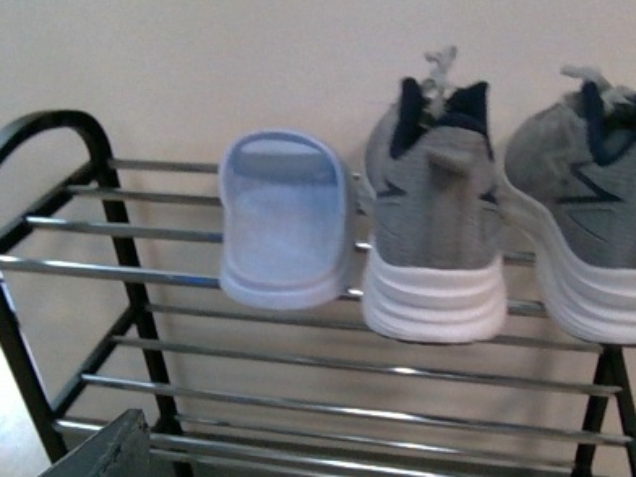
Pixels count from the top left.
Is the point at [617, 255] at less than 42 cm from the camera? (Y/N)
Y
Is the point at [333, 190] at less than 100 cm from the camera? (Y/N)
Y
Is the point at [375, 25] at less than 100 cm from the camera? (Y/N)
Y
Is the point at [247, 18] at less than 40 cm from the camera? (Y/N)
N
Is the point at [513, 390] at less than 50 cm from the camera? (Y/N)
N
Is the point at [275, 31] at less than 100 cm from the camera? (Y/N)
Y
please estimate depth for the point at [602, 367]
About 58 cm
